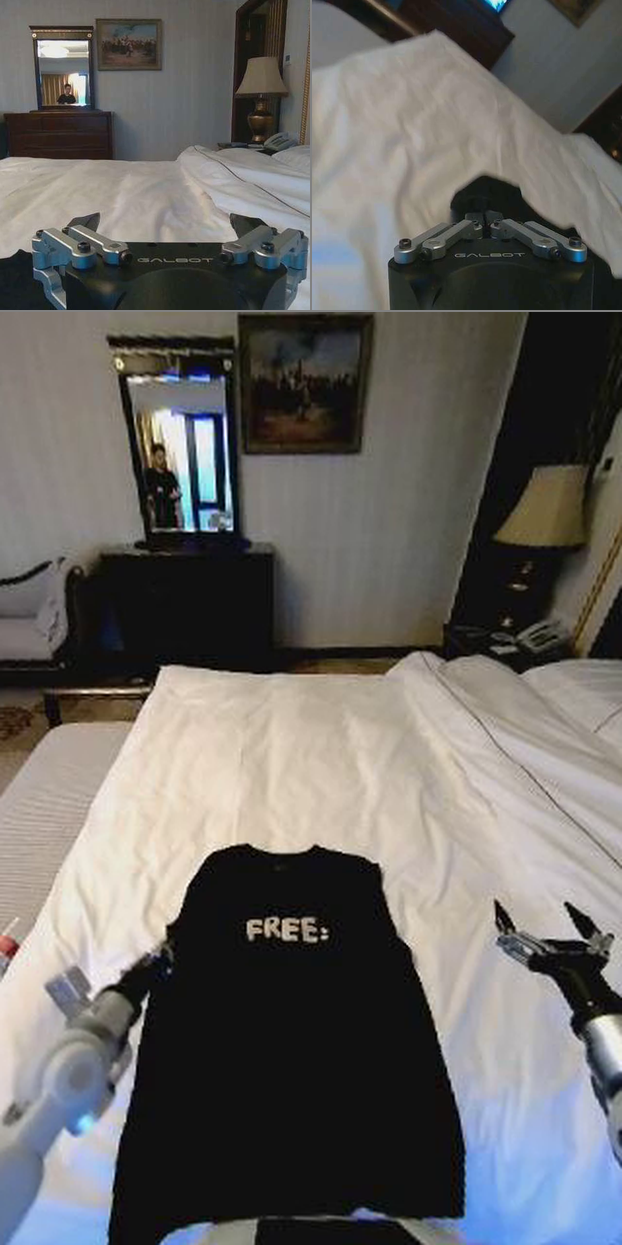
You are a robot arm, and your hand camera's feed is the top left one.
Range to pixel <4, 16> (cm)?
That's 321.5 cm.

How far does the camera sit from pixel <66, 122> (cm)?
Pixel <66, 122> sits about 301.3 cm away.

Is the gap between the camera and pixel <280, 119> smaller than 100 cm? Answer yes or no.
No.

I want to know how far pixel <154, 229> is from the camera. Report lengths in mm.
I'd estimate 686 mm.

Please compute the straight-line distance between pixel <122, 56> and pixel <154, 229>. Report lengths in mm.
About 3098 mm, straight-line.

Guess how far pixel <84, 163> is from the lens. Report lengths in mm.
Estimated at 1508 mm.

